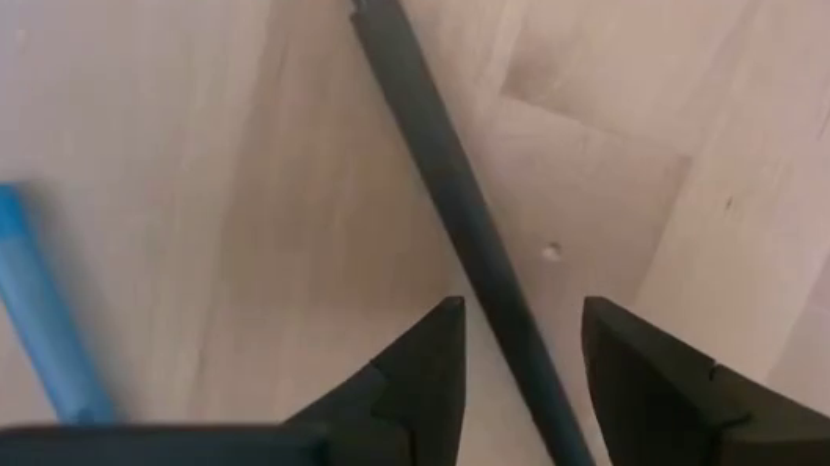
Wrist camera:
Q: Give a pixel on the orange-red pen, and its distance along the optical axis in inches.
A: orange-red pen not found
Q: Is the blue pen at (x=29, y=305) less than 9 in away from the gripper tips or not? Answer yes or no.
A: yes
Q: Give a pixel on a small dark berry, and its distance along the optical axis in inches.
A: not visible
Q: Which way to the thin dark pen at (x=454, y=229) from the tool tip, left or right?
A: left
